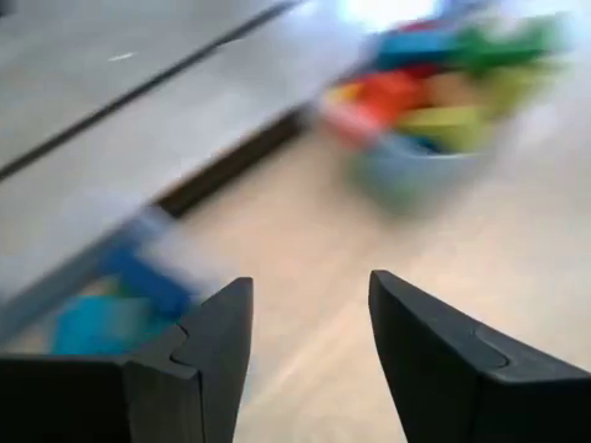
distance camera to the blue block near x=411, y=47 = 30.8 cm.
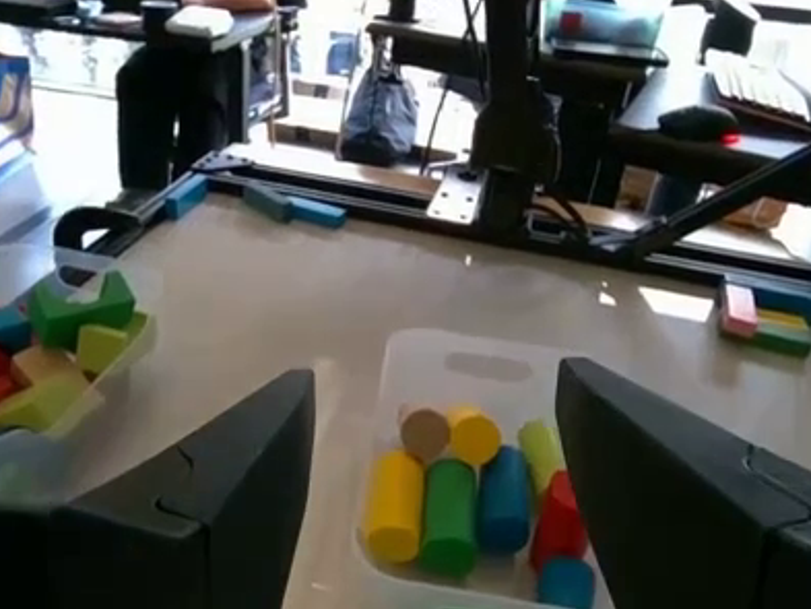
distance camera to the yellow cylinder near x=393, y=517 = 36.8 cm.
